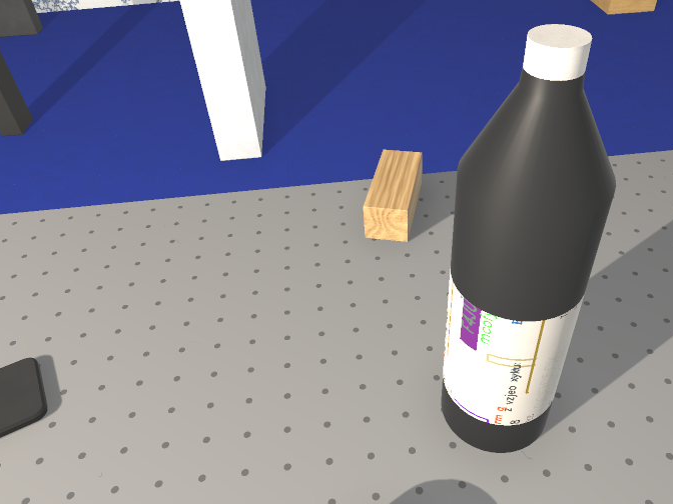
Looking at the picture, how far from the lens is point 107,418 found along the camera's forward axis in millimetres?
497

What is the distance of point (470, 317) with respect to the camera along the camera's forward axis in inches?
14.10

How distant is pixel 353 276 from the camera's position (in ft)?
1.971

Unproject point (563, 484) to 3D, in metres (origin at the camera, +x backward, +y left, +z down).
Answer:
(-0.414, -0.169, 0.174)

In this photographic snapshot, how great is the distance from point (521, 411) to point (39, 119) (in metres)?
2.382

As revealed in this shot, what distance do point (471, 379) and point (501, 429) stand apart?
0.055m

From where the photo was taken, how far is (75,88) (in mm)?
2502

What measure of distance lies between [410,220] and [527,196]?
0.353m

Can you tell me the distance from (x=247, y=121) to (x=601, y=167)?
1699 millimetres

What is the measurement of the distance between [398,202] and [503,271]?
1.015 ft

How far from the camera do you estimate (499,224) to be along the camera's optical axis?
0.976 ft

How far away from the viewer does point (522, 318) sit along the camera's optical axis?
0.334 m

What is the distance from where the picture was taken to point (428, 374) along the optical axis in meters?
0.499

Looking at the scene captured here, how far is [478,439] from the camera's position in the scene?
43.4cm

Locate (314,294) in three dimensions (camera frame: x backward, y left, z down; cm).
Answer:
(-58.6, 2.1, 4.4)

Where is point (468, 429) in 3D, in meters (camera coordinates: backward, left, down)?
(-0.434, -0.102, 0.137)

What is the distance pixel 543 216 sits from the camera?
0.284 m
